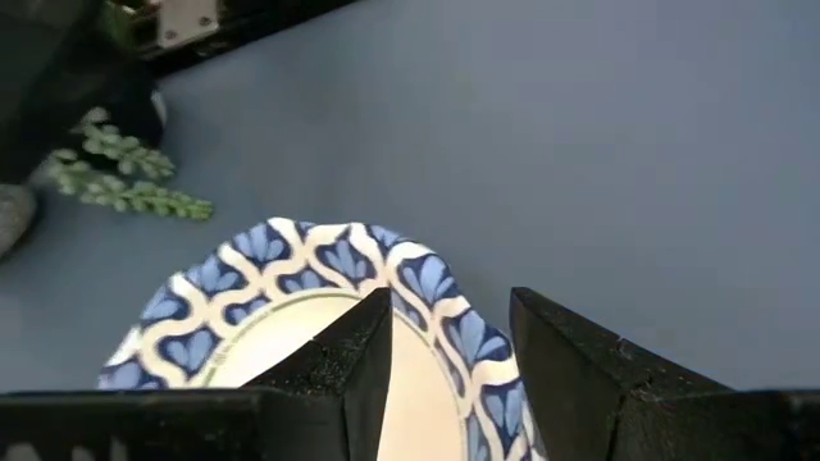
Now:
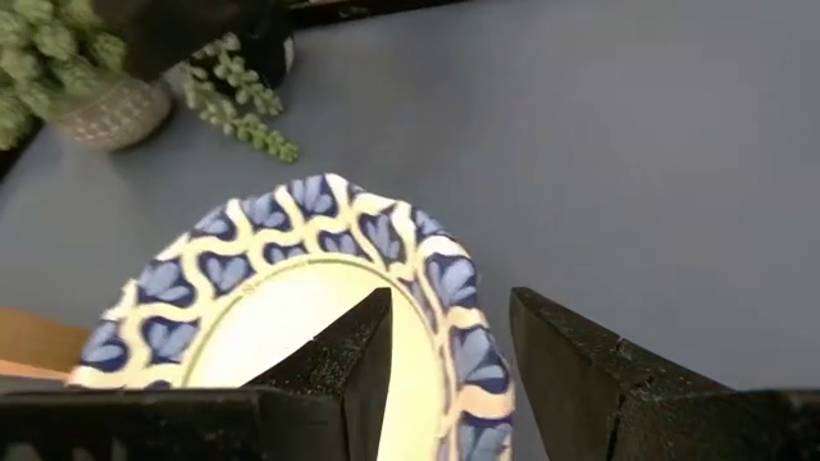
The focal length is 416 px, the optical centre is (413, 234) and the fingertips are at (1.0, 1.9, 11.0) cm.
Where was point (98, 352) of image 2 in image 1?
out of view
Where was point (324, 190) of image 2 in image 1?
[272, 235]
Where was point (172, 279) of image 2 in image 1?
[136, 379]
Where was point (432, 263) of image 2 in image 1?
[405, 269]
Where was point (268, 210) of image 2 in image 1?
[217, 273]
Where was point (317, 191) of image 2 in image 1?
[264, 239]
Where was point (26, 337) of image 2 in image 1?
out of view
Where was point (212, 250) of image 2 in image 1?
[169, 334]
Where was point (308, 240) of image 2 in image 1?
[267, 288]
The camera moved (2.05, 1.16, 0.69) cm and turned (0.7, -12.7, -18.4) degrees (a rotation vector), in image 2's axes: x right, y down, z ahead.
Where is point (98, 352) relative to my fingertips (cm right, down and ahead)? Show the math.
In image 1: out of view, so can't triangulate
Depth by eye: about 17.2 cm
Right of the camera: about -13.2 cm
Down from the camera: about 5.0 cm
Offset = (right, down, depth) - fingertips = (-13.2, 5.0, 17.2) - (1.0, 1.9, 11.0) = (-14.2, 3.1, 6.2) cm
If I closed now, would that point be between the fingertips? no
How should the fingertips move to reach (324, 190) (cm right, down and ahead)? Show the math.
In image 1: (272, 235)
Lens distortion: small
With the camera's turn undone = (272, 235) rotated by (-0.7, 12.7, 18.4) degrees = (373, 212)
Parallax in x = 373 - 324 = 49 px
Pixels from centre = 373 - 413 = -40 px
Depth = (focal length * move right - pixels from centre * move ahead) / parallax = (416 * 2.05 - (-40) * 0.69) / 49 = (852.8 - (-27.6)) / 49 = 880.4 / 49 = 18.0 cm
Right of the camera = (x - centre x) * depth / focal length = (324 - 413) * 18.0 / 416 = -3.9 cm
Down from the camera = (y - centre y) * depth / focal length = (190 - 234) * 18.0 / 416 = -1.9 cm
Offset = (right, down, depth) - fingertips = (-3.9, -1.9, 18.0) - (1.0, 1.9, 11.0) = (-4.9, -3.8, 7.0) cm
If I closed now, would that point be between the fingertips? no
